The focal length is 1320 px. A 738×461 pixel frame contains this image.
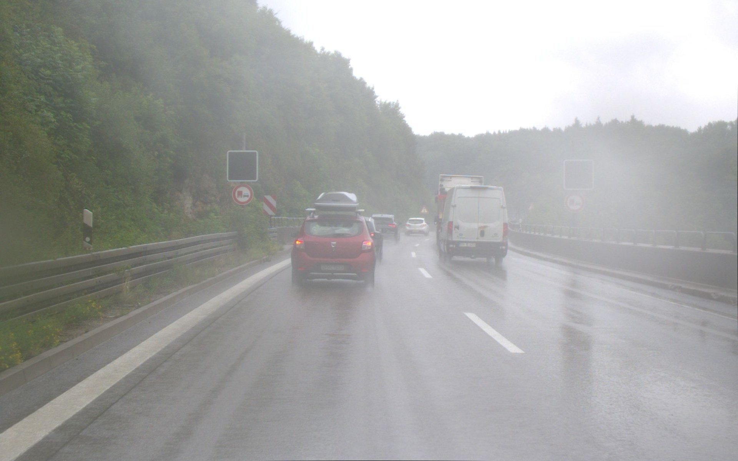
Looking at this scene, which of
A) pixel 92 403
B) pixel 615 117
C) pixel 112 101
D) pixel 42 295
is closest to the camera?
pixel 92 403

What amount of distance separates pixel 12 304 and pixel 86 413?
13.1ft

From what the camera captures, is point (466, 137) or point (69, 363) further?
point (466, 137)

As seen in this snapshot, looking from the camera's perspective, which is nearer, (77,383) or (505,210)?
(77,383)

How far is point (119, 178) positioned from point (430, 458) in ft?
92.1

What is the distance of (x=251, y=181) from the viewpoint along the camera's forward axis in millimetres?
46779

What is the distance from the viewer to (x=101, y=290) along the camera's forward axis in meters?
18.1

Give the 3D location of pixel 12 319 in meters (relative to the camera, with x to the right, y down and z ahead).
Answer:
(-3.49, 0.91, 12.98)

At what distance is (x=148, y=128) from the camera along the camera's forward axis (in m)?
38.5

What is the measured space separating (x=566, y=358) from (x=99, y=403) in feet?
127

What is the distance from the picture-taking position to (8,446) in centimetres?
857

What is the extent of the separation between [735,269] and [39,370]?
59.7 feet

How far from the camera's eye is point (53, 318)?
15037 mm

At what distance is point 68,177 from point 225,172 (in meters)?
18.9

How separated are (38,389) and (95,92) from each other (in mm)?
22966

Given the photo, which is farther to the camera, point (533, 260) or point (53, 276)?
point (533, 260)

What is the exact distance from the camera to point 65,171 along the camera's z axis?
27105 millimetres

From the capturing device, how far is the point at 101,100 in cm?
3289

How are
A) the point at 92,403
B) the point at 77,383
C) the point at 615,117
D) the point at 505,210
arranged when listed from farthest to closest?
1. the point at 615,117
2. the point at 505,210
3. the point at 77,383
4. the point at 92,403

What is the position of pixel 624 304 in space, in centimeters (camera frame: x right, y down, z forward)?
(928, 282, 4749)

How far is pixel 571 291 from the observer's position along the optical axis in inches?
1891

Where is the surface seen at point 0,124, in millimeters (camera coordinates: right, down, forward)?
(-6045, -1663, 21770)

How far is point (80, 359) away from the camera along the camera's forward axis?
42.1ft
